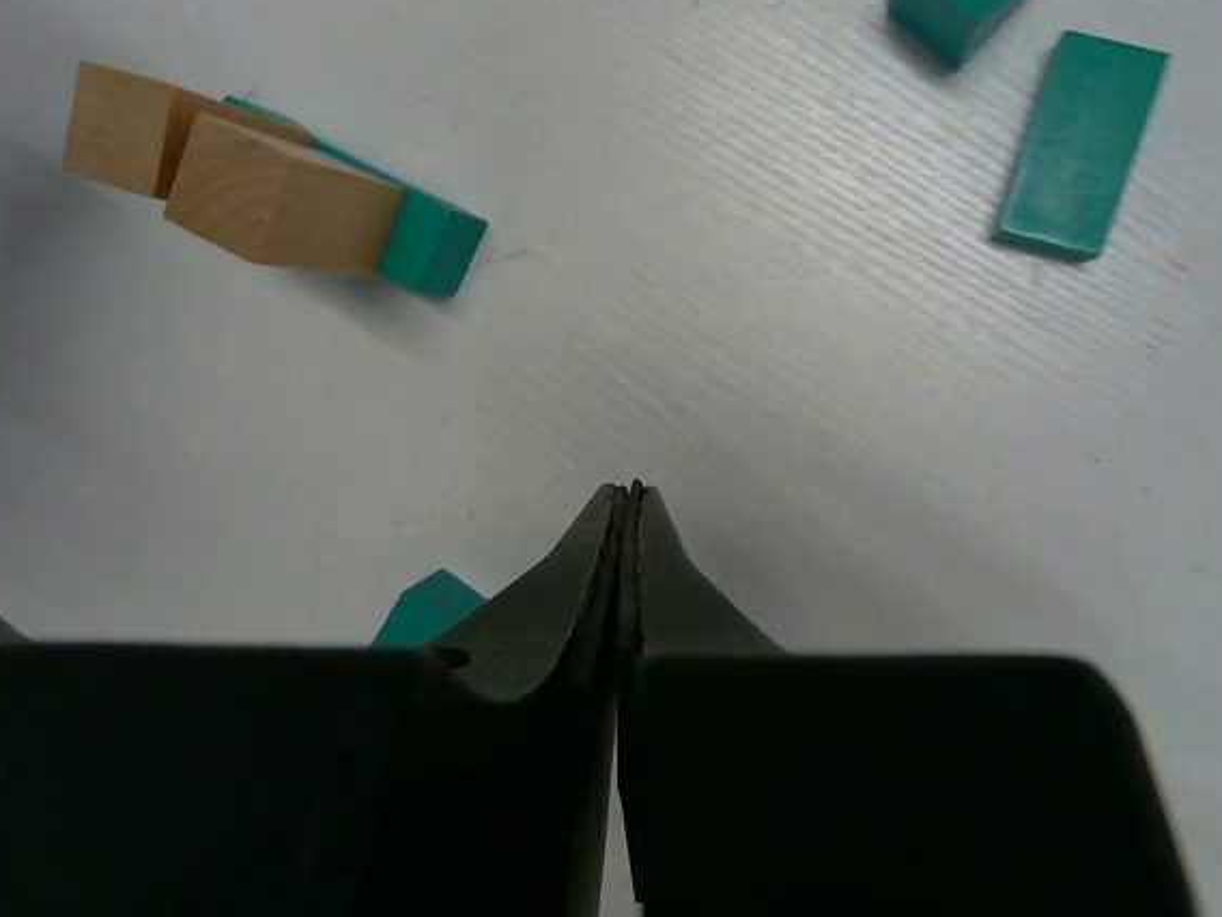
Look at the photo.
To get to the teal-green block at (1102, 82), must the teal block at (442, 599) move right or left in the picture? Right
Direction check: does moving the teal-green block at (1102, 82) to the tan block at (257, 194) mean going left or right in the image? Left
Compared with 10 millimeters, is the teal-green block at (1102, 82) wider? Yes
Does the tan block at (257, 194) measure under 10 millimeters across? No
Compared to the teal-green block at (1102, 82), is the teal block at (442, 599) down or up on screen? Down
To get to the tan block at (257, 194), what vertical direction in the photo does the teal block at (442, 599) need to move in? Up
